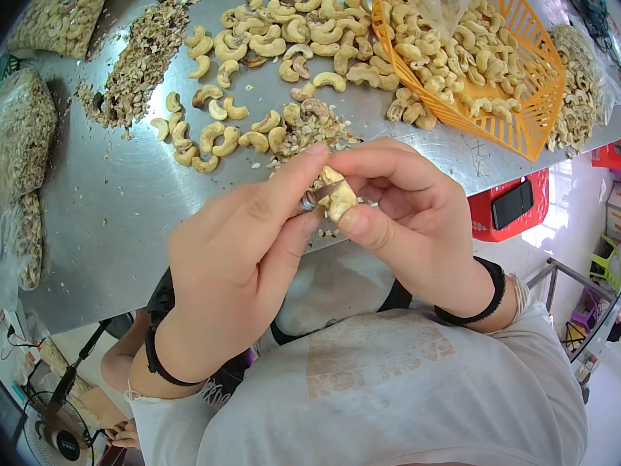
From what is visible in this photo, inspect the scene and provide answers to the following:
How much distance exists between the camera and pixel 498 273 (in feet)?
0.542

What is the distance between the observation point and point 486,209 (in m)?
0.470

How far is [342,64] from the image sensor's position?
0.561 feet

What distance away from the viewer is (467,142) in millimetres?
204

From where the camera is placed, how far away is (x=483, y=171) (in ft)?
0.700

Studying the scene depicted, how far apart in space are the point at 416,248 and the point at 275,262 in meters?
0.070

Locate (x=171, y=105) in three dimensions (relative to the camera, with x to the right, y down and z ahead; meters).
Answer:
(-0.128, -0.115, 0.174)

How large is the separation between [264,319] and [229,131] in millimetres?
147

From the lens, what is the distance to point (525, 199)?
0.446 metres

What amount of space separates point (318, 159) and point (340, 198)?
2.2 centimetres

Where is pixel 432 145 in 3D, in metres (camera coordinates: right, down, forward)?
(0.116, -0.084, 0.205)

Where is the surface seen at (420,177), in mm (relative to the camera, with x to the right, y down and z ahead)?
(52, -27, 108)

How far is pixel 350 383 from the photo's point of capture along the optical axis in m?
0.148

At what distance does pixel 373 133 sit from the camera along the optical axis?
200 mm

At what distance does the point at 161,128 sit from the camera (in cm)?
18.1
